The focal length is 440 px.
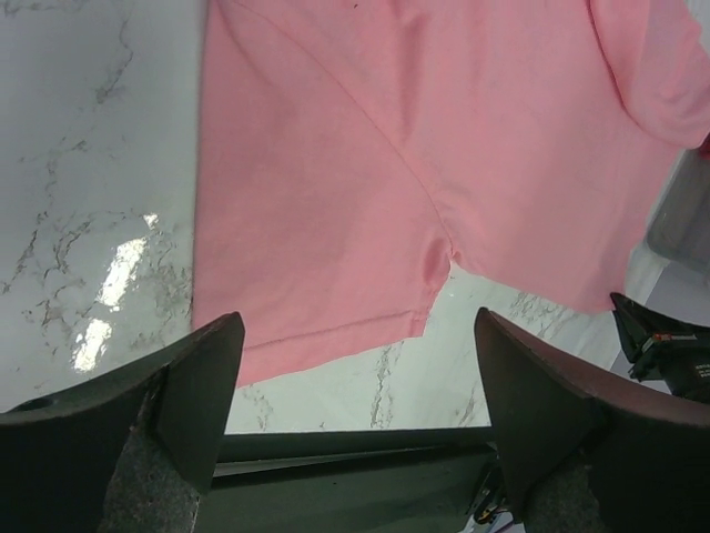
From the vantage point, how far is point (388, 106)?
0.230m

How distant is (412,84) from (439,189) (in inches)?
2.80

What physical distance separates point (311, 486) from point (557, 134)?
0.330 meters

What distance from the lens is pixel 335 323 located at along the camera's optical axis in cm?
26.6

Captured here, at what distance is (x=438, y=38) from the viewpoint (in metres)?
0.234

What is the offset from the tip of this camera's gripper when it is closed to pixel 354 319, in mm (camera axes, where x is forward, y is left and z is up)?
(126, 3, -13)

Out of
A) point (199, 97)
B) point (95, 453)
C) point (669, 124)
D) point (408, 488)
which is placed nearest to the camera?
point (95, 453)

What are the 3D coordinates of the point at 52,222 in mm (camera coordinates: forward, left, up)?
(153, 110, 16)

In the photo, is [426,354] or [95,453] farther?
[426,354]

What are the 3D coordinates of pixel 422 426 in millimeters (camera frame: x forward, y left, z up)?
(386, -54, -141)

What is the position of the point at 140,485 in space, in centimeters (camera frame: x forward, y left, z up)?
(8.0, 4.1, -4.0)

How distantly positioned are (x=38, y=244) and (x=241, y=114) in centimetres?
9.0

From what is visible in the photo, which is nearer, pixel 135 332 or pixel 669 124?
pixel 135 332

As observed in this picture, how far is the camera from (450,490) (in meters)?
0.475

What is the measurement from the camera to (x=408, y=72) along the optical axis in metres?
0.230

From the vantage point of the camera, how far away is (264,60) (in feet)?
0.589

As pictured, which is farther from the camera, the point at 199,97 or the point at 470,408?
the point at 470,408

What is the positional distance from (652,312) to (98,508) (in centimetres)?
61.4

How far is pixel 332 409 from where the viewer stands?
295mm

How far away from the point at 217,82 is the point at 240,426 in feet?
0.595

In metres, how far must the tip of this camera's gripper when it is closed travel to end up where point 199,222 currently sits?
0.088

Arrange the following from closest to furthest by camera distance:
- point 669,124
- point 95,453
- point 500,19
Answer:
point 95,453 → point 500,19 → point 669,124

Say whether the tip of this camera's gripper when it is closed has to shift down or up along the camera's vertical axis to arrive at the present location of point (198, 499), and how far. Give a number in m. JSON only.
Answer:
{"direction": "down", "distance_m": 0.039}

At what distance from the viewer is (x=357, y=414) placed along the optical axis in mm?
317

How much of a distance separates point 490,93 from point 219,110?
18.2 centimetres

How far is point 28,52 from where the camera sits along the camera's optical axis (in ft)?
0.436

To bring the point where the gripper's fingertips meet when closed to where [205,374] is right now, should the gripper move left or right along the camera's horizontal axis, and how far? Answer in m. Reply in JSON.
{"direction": "left", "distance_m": 0.039}
